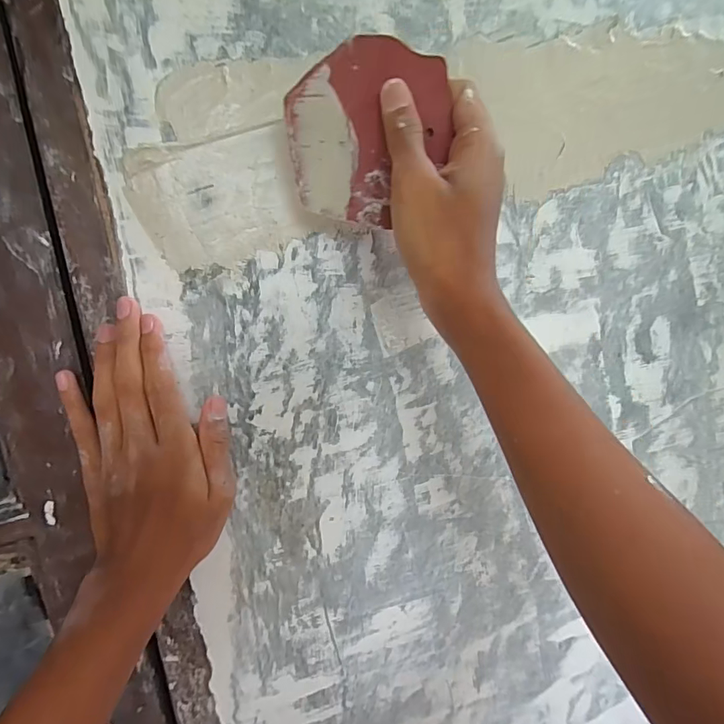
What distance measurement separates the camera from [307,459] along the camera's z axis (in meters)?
0.324

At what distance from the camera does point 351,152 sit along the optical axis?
0.260 metres

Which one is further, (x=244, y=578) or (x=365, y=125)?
(x=244, y=578)

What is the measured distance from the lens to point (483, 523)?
1.242ft

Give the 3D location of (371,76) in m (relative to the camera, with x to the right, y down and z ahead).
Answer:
(0.005, -0.161, 0.245)

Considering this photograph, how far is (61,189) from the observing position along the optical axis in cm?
28.1

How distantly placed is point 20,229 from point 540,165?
0.376 metres

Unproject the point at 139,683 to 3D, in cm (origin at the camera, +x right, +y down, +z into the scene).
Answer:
(-17.4, 25.1, 34.0)

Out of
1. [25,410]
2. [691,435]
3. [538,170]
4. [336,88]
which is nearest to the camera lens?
[336,88]

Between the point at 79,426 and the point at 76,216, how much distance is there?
0.137 meters

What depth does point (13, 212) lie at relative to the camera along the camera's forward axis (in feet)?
0.912

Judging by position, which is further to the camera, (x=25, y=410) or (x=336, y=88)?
(x=25, y=410)

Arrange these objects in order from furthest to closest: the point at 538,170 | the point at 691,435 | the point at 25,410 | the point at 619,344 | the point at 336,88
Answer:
the point at 691,435 > the point at 619,344 > the point at 538,170 > the point at 25,410 > the point at 336,88

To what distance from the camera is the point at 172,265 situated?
0.913 ft

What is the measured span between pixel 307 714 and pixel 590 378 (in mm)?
371

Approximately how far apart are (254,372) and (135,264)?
0.100 m

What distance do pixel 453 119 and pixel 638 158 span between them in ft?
0.766

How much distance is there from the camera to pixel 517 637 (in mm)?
405

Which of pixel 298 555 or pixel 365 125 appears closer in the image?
pixel 365 125

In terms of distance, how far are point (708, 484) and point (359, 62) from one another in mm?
515

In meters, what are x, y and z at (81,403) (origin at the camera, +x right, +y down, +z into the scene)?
(-0.181, 0.027, 0.282)

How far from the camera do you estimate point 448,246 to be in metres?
0.226

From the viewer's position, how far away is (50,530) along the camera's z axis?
30.9 centimetres
